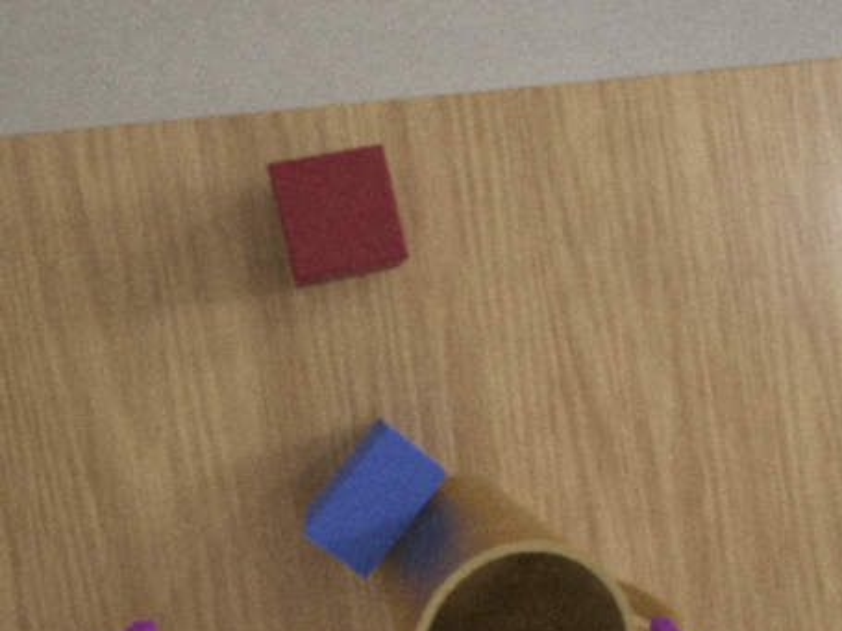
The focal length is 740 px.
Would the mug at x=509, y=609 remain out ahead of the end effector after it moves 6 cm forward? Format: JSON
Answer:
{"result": true}
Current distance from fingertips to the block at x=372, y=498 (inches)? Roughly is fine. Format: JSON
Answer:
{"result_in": 6}
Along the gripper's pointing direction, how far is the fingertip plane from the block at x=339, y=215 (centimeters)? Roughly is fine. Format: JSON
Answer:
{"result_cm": 17}
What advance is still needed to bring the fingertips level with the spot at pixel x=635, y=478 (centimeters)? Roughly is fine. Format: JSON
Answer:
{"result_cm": 19}
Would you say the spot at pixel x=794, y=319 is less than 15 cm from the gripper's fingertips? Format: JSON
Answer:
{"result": false}
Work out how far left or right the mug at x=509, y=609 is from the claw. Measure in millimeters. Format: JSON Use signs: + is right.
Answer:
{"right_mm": 29}
